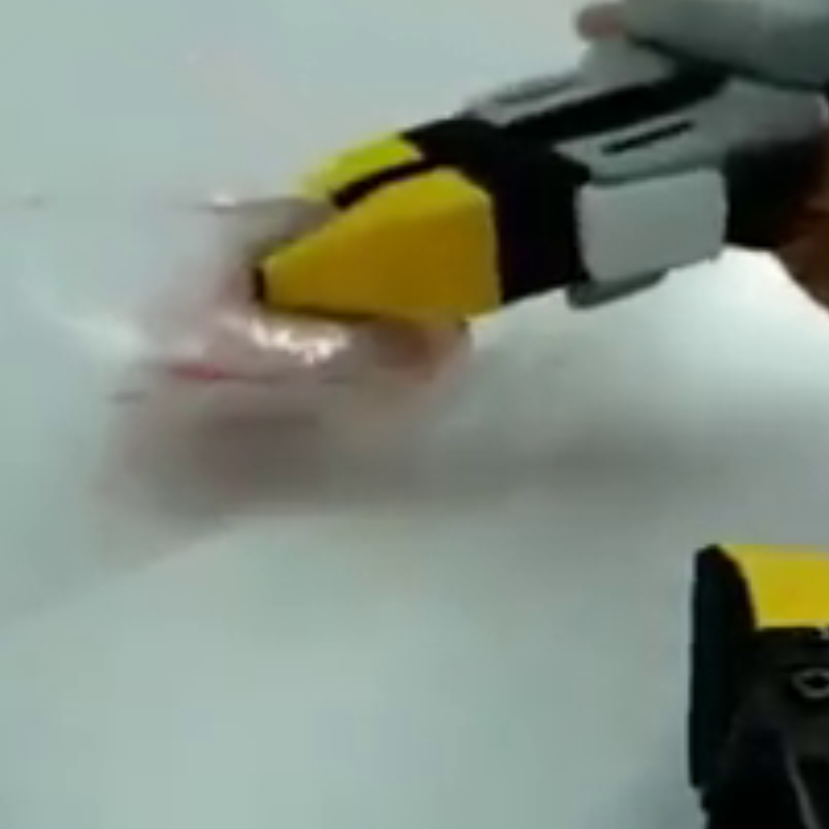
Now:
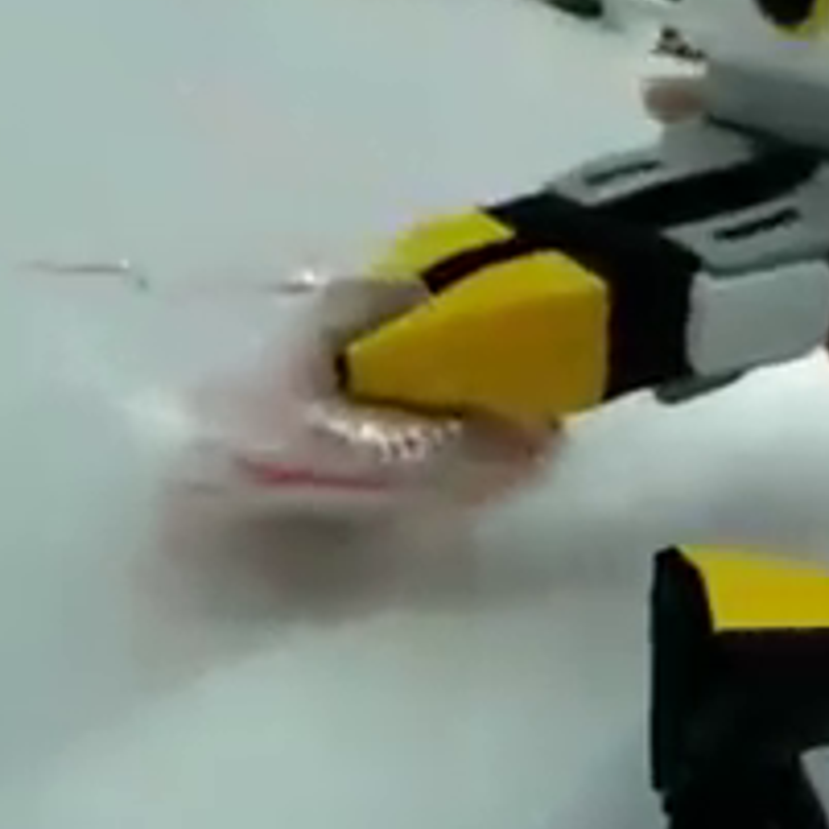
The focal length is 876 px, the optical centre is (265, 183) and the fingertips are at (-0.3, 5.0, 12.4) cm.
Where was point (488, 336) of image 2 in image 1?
[390, 247]
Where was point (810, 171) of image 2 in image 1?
[716, 86]
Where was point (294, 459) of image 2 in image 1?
[213, 361]
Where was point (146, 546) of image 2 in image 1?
[104, 457]
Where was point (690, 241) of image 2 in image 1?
[580, 154]
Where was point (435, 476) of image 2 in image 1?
[348, 376]
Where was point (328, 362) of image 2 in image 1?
[246, 275]
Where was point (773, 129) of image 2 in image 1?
[683, 47]
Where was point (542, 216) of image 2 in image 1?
[450, 137]
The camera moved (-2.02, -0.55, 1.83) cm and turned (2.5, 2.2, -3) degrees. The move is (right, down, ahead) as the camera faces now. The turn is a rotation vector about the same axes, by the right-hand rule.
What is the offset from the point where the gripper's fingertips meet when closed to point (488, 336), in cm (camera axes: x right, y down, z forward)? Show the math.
Same point in image 1: (390, 247)
Lens distortion: small
With the camera's turn undone = (390, 247) rotated by (-2.5, -2.2, 3) degrees = (352, 291)
Shift in x = 352 - 488 = -136 px
Pixels from centre = 352 - 265 = 87 px
Depth = (focal length * move right - pixels from centre * move ahead) / shift = (876 * (-2.02) - 87 * 1.83) / (-136) = (-1769.52 - 159.21) / (-136) = -1928.73 / (-136) = 14.2 cm
Right of the camera = (x - centre x) * depth / focal length = (488 - 265) * 14.2 / 876 = 3.6 cm
Down from the camera = (y - centre y) * depth / focal length = (336 - 183) * 14.2 / 876 = 2.5 cm
From the fingertips = (right, down, depth) - fingertips = (3.6, 2.5, 14.2) - (-0.3, 5.0, 12.4) = (3.9, -2.5, 1.8) cm
Between the fingers? no
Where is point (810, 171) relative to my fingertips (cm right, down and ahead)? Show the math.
Same point in image 1: (716, 86)
Lens distortion: too large to triangulate
Estimated depth ~ 17.9 cm
Right of the camera ~ 13.0 cm
Down from the camera ~ -0.3 cm
From the fingertips = (right, down, depth) - fingertips = (13.0, -0.3, 17.9) - (-0.3, 5.0, 12.4) = (13.3, -5.3, 5.5) cm
Between the fingers? no
